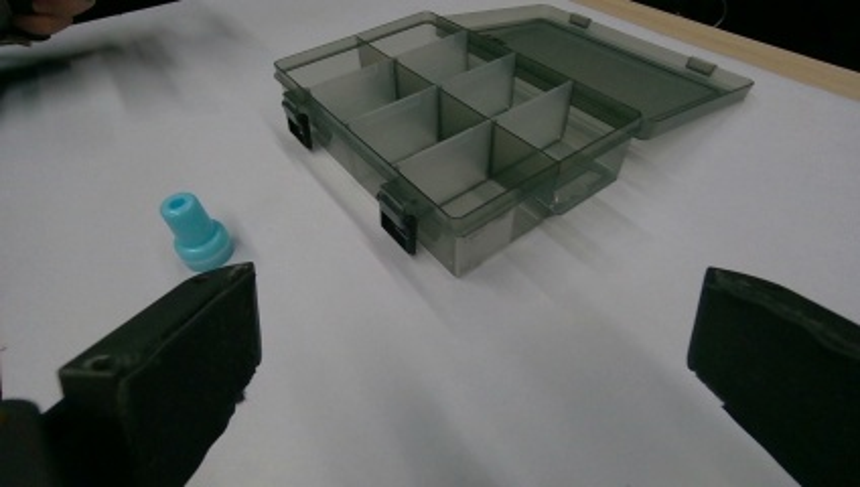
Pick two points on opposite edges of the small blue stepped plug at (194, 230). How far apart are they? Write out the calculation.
Actual size ~ 2.4 cm
Endpoints: (175, 249), (209, 217)
Size in the image = sqrt((209 - 175)**2 + (249 - 217)**2) = 47 px
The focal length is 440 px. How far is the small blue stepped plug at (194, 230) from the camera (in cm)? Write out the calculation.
Distance = focal length * actual size / size in the image = 440 * 2.4 / 47 = 22.5 cm
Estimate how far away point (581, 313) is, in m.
0.20
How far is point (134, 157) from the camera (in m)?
0.30
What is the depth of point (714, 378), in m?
0.08
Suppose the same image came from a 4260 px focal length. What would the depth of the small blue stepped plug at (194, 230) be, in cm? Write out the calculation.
Distance = focal length * actual size / size in the image = 4260 * 2.4 / 47 = 217.5 cm
